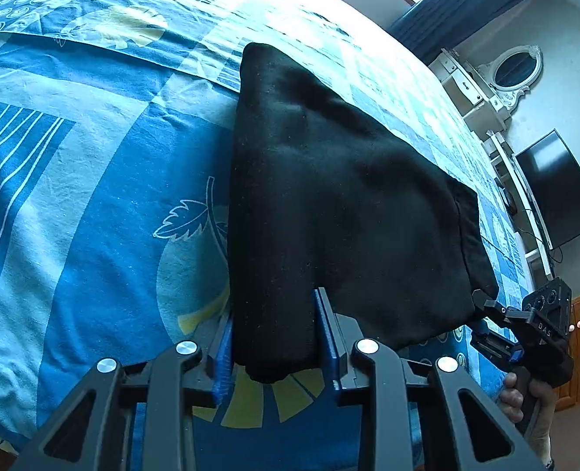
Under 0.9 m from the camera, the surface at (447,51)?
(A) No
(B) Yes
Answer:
A
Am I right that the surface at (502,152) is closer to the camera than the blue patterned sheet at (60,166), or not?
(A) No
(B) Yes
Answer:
A
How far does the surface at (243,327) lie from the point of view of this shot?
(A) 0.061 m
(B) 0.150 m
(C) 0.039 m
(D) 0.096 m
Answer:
D
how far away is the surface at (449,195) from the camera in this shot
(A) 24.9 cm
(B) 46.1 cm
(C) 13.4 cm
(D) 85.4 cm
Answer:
A
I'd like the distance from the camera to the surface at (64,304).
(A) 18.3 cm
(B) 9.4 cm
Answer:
B
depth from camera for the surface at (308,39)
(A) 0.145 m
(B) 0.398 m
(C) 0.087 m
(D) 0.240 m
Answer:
B
